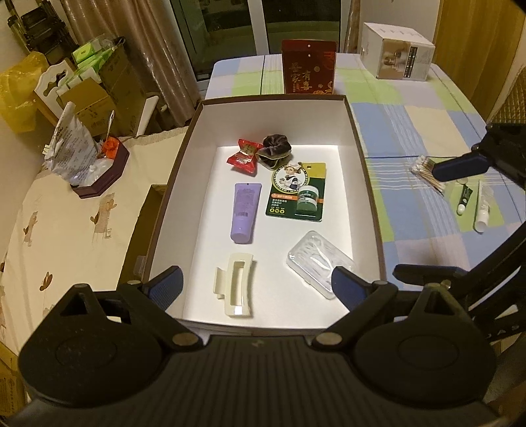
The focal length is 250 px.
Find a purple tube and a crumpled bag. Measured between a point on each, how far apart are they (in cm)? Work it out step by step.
Purple tube: at (245, 212), depth ≈ 36.9 cm
Crumpled bag: at (95, 171), depth ≈ 83.2 cm
Difference in the image plane ≈ 65.8 cm
Depth difference = 83.2 − 36.9 = 46.3 cm
Total distance = √(difference in the image plane² + depth difference²) = √(65.8² + 46.3²) = 80.5 cm
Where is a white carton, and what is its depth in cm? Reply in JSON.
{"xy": [396, 51], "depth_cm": 47.4}
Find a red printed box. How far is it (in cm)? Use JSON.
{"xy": [309, 67], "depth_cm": 41.9}
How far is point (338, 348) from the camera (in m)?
0.053
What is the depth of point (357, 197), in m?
0.314
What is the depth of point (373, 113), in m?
0.488
